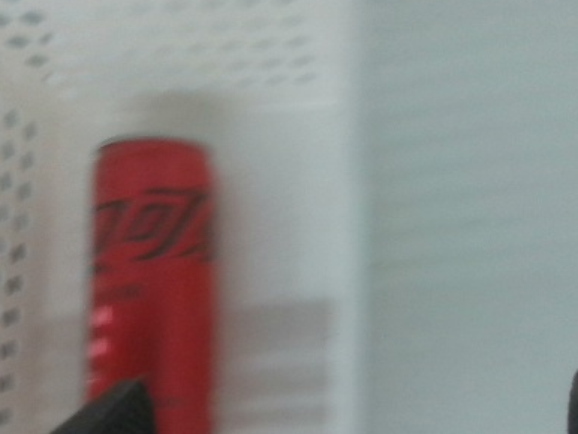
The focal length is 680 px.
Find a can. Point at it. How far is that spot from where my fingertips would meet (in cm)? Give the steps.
Where the fingertips would meet: pixel (363, 425), depth ≈ 11.9 cm
Can: pixel (151, 292), depth ≈ 26.9 cm
Ahead = object depth - fingertip depth = 26.9 - 11.9 = 15.0 cm
Right of the fingertips ≈ -7.9 cm
Down from the fingertips ≈ -1.4 cm
Straight-line distance = √(ahead² + right² + down²) = √(15.0² + (-7.9)² + (-1.4)²) = 17.0 cm
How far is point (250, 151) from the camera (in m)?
0.340
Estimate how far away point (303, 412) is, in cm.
31.6
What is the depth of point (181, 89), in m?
0.326
